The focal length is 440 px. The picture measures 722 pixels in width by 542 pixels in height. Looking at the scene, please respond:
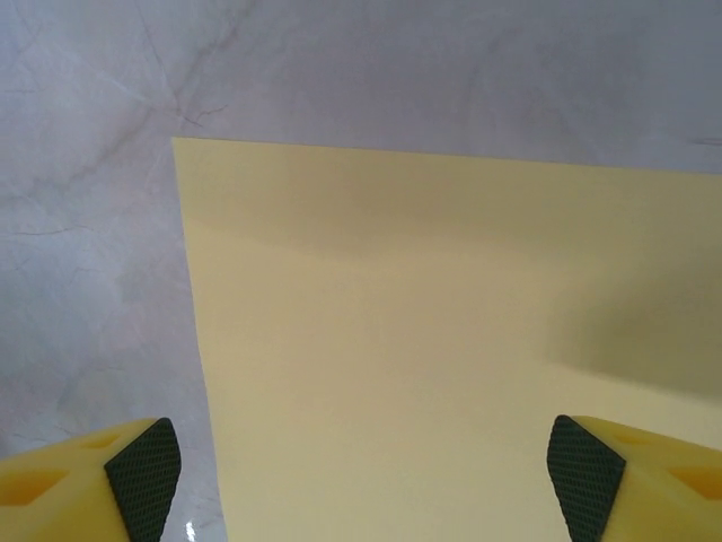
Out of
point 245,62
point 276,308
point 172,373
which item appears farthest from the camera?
point 172,373

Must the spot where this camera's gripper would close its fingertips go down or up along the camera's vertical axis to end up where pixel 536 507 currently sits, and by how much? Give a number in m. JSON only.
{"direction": "down", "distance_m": 0.031}

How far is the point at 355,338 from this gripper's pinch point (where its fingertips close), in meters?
0.04

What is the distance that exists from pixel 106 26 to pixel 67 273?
89mm

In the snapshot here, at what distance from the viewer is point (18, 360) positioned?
19.7 centimetres

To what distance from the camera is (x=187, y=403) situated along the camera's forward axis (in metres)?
0.16

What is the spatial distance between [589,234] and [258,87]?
83mm

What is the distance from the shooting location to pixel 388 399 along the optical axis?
5.04 inches

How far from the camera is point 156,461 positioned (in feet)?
0.28

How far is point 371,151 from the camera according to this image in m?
0.10

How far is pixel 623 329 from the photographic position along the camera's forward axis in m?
0.10

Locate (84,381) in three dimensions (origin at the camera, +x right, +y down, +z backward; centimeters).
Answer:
(-11.3, 4.5, -18.3)

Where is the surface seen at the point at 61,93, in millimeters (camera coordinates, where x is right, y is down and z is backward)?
(-88, -54, -132)

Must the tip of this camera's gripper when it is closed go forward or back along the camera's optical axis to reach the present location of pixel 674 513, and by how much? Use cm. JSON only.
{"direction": "back", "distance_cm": 3.5}

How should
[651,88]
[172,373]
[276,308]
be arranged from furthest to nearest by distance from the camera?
[172,373], [276,308], [651,88]

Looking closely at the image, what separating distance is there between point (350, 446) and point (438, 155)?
0.309ft

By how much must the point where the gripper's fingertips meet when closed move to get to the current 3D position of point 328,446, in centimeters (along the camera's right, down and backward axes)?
(-1.0, 2.2, -5.2)

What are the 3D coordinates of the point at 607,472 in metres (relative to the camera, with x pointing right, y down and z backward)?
(0.041, 0.033, -0.072)

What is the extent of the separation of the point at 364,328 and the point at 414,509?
65mm

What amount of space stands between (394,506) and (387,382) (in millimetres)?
48

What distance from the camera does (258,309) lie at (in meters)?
0.13

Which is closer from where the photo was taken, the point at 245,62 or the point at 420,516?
the point at 245,62

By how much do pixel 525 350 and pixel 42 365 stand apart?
0.20 meters

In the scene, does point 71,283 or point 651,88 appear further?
point 71,283

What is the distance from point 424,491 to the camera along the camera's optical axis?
136mm

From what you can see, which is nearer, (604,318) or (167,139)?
(604,318)

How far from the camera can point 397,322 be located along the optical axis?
0.12 metres
